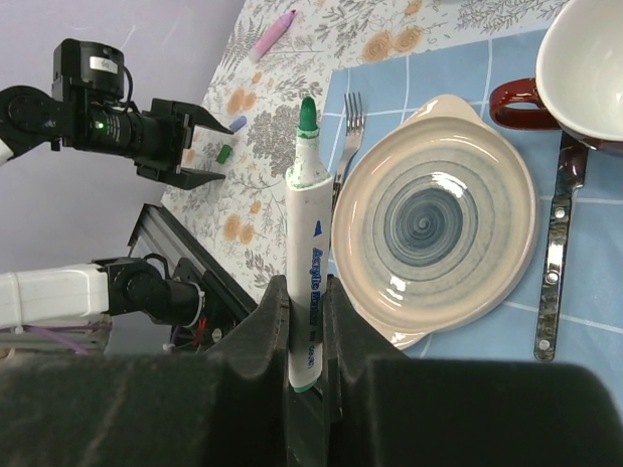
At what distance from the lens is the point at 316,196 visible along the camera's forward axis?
0.104 metres

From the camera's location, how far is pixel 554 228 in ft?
0.907

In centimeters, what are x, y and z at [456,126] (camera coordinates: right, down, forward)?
(12.3, -9.1, 33.3)

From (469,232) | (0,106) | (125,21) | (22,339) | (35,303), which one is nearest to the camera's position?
(469,232)

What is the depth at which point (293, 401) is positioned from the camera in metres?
0.418

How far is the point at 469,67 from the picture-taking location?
0.353 metres

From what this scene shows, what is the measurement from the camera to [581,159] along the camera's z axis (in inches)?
10.89

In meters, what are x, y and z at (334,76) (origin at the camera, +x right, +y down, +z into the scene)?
(0.028, -0.187, 0.473)

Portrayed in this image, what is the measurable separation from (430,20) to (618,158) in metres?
0.236

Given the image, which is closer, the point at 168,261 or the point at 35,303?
the point at 35,303

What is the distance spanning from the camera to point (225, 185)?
609 millimetres

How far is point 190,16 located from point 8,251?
51.7 centimetres

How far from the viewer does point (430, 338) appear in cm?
32.1

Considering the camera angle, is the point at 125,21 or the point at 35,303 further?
the point at 125,21

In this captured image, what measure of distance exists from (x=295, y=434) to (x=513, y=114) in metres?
0.356

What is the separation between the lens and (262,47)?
614 millimetres

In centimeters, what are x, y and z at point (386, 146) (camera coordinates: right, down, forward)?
(7.2, -8.3, 37.9)

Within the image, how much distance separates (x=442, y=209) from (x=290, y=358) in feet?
0.806

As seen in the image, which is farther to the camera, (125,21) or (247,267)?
(125,21)

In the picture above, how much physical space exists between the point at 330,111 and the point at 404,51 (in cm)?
10.2

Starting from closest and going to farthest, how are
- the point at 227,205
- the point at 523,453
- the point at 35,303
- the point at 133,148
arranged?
1. the point at 523,453
2. the point at 35,303
3. the point at 133,148
4. the point at 227,205

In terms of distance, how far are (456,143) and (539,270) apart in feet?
0.411

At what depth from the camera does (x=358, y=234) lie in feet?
1.282
